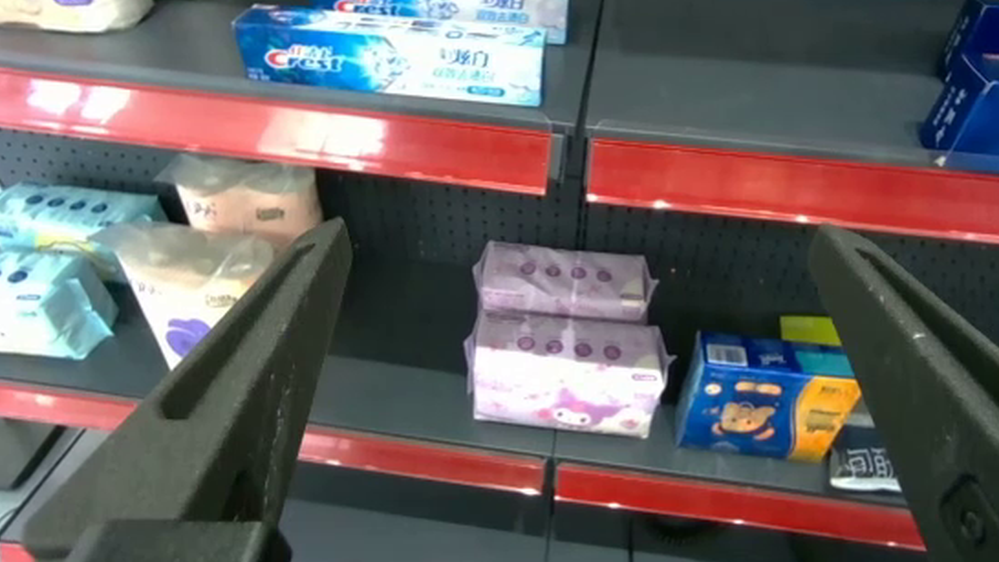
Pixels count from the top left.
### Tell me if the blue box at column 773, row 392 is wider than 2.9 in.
Yes.

